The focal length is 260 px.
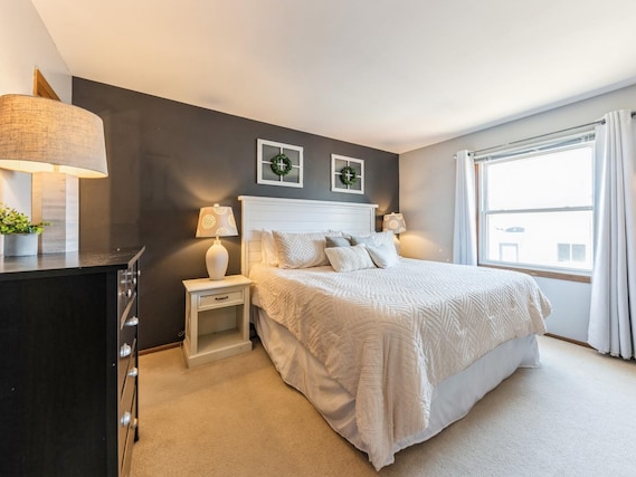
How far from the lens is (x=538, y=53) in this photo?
1.91 meters

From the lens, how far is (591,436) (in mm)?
1509

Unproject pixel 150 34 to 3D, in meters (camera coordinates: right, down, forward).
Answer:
(-1.10, -1.34, 1.71)

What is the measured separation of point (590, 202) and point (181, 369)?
13.6 feet

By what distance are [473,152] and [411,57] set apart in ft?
6.45

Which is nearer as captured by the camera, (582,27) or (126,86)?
(582,27)

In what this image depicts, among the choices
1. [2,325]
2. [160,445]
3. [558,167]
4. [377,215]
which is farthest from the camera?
[377,215]

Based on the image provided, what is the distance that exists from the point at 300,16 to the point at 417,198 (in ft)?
10.3

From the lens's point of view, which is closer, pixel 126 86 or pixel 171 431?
pixel 171 431

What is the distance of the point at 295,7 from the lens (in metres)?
1.51

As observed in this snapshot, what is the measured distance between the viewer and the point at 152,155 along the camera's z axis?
2479mm

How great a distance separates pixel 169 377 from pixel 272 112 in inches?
105

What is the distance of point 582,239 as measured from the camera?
8.98 feet

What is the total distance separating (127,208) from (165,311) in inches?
40.3

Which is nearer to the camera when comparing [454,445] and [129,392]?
[129,392]

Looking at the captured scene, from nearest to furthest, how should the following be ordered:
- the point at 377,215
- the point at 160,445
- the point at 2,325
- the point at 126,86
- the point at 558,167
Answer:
the point at 2,325, the point at 160,445, the point at 126,86, the point at 558,167, the point at 377,215

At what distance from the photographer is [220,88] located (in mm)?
2383

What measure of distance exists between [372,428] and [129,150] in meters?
2.83

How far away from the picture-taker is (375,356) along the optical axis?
4.03ft

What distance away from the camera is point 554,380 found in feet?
6.73

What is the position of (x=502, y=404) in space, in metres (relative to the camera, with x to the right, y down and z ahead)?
(1.23, 1.11, 1.77)

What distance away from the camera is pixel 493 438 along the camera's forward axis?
1494 mm

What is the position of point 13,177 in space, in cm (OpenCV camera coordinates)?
(-142, -29, 122)
